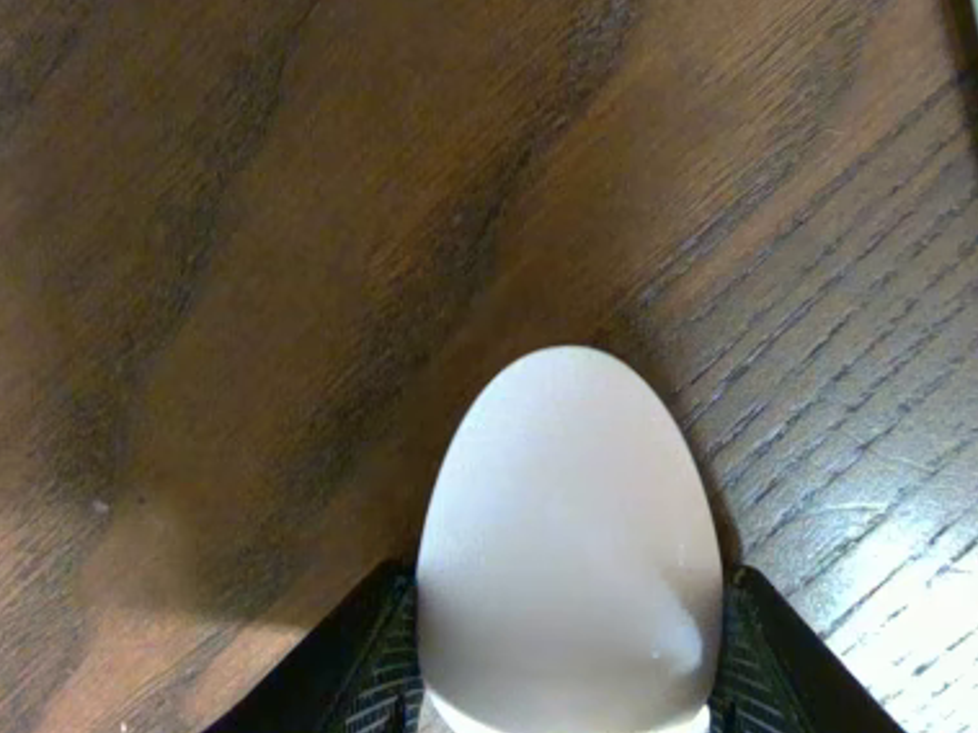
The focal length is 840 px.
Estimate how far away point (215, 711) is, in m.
0.100
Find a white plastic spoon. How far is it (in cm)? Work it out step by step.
Position in the image: (571, 563)
Edges: (416, 574), (718, 564)
Span in the image = √((718 - 416)² + (574 - 564)²) = 302 px
Actual span ≈ 3.2 cm
Depth = focal length · actual span / span in the image = 840 · 3.2 / 302 = 8.9 cm
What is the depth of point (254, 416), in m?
0.090
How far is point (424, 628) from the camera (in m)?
0.089
